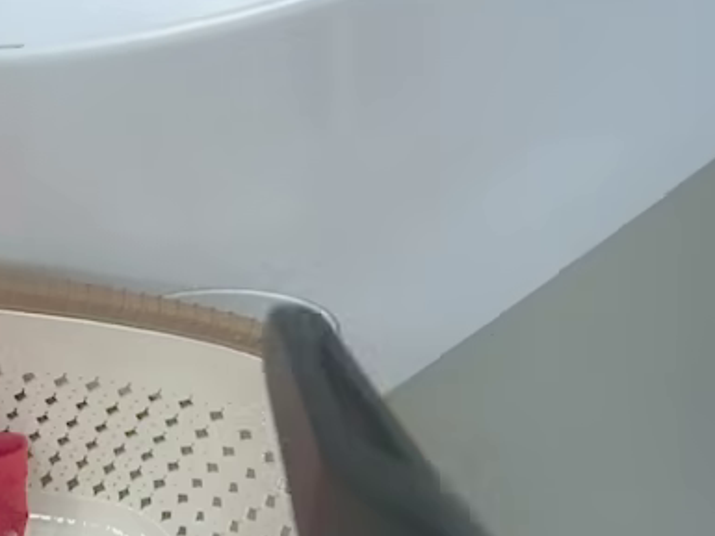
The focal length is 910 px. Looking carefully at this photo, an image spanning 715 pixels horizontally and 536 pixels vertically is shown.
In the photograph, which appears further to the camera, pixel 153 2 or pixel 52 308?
pixel 52 308

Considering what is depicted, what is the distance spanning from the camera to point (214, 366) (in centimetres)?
33.6

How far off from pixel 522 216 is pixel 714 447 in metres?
0.33

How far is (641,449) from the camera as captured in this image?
0.58 m

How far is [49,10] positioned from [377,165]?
4.49 inches

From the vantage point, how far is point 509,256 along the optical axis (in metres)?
0.36

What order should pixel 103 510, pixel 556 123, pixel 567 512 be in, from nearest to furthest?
pixel 556 123 < pixel 103 510 < pixel 567 512

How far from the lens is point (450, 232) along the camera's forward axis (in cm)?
33.2

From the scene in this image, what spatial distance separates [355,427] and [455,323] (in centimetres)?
31.2

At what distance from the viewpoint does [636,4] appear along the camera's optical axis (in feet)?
0.80

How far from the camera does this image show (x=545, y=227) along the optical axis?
0.34 metres

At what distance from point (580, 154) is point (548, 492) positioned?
27.4cm

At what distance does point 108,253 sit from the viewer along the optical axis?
0.30m

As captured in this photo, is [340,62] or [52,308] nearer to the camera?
[340,62]

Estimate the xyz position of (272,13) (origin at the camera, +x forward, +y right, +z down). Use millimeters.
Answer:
(220, -19, -61)

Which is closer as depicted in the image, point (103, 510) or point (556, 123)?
point (556, 123)

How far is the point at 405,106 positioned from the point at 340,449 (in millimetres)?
184

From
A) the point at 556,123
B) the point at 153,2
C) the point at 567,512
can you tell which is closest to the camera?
the point at 153,2

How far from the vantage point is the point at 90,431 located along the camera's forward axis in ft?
1.18

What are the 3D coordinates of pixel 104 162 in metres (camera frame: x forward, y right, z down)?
(0.257, -0.071, -0.030)

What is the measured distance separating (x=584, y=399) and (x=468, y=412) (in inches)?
3.18

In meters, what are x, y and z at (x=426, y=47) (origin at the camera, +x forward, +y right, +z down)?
(0.241, 0.017, -0.056)

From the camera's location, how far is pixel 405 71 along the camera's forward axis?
0.814 feet
